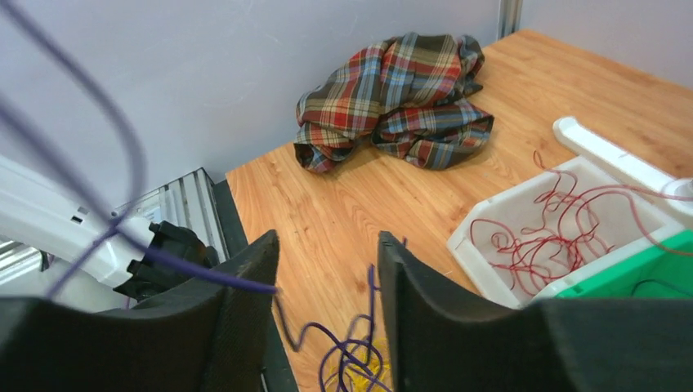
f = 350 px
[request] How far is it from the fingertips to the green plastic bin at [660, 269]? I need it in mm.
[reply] Something like 357mm.
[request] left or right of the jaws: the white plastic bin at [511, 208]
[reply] Right, judging by the image.
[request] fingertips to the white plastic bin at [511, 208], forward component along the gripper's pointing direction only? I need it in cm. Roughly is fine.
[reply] Roughly 17cm ahead of the tips.
